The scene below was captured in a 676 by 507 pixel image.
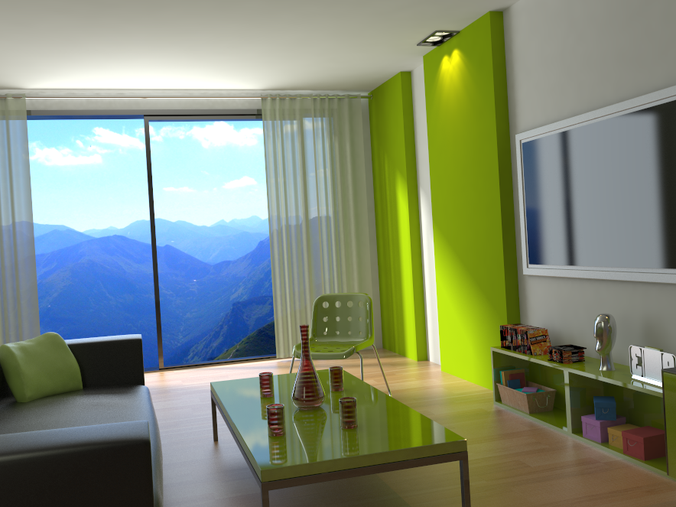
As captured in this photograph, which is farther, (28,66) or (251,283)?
(251,283)

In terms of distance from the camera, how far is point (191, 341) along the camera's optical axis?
12558 millimetres

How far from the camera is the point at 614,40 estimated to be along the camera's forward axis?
3617 mm

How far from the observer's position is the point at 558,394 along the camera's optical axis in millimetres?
4248

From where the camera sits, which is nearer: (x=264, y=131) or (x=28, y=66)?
(x=28, y=66)

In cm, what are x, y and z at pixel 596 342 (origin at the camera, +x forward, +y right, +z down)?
(362, 137, 47)

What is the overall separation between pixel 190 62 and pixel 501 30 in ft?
7.94

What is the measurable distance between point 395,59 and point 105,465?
458 centimetres

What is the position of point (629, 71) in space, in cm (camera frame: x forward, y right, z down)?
(352, 151, -94)

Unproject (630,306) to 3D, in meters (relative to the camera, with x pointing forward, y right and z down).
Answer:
(3.63, 1.55, 0.28)

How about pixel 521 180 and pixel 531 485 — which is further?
pixel 521 180

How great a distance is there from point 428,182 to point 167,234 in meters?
7.59

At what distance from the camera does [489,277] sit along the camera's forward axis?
4.84 metres

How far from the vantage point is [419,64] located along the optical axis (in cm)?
594

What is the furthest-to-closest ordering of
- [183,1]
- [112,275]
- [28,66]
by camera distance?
1. [112,275]
2. [28,66]
3. [183,1]

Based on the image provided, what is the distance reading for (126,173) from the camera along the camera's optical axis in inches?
481

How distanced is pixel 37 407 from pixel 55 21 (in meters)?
2.42

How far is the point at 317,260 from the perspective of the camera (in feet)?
22.0

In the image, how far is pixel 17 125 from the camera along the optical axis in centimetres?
592

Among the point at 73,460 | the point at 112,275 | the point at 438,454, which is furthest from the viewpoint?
the point at 112,275

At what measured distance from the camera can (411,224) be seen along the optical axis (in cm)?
617

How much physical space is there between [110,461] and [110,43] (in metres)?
3.70

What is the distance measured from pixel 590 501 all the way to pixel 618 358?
1.12 meters
